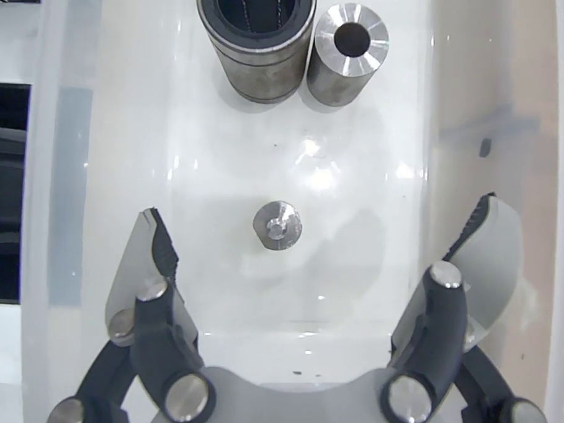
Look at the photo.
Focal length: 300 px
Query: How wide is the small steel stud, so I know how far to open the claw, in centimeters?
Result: 2.3 centimetres.
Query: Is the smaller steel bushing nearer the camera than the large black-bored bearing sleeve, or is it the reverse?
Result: The large black-bored bearing sleeve.
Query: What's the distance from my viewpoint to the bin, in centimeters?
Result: 10.9 centimetres.
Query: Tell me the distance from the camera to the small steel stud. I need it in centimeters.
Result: 14.5 centimetres.
